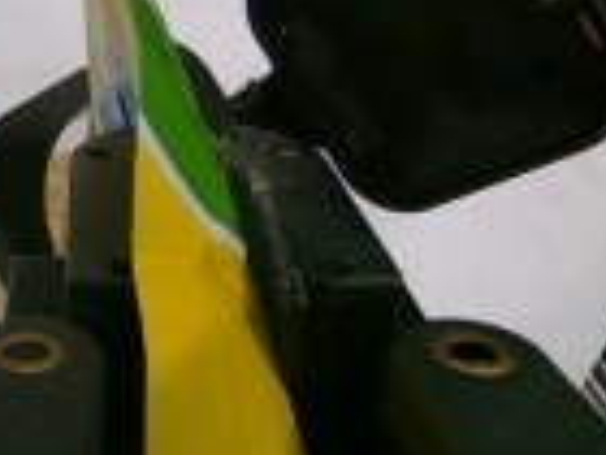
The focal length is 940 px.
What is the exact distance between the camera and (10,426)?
0.214 feet

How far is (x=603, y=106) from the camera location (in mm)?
208

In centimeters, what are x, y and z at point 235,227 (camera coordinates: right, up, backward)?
(-0.7, 0.0, -9.7)

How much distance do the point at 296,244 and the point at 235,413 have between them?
0.060ft

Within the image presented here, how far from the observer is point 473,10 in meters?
0.211

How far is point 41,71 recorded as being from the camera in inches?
11.71

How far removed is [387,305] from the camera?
0.280ft

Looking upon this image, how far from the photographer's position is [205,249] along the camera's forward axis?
92 millimetres

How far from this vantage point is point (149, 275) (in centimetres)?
8.6

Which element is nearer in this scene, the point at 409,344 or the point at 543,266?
the point at 409,344

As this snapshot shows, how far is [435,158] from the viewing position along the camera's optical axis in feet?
0.755

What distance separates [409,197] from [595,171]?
25.8 cm

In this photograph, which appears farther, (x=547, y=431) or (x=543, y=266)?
(x=543, y=266)

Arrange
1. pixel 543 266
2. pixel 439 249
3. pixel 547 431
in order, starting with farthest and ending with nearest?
pixel 543 266 > pixel 439 249 > pixel 547 431

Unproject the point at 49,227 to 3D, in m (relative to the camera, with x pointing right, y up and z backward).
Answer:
(-0.055, 0.000, -0.198)

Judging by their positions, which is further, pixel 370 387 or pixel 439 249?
pixel 439 249

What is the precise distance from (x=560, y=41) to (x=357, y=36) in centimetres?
4.4

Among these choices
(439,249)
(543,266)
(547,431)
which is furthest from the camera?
(543,266)

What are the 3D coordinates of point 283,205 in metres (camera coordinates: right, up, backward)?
(-0.002, 0.002, -0.097)

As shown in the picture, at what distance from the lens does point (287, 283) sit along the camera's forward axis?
0.282 ft

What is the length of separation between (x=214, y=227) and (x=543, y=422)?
3.6cm

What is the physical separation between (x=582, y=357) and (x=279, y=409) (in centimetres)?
37.6
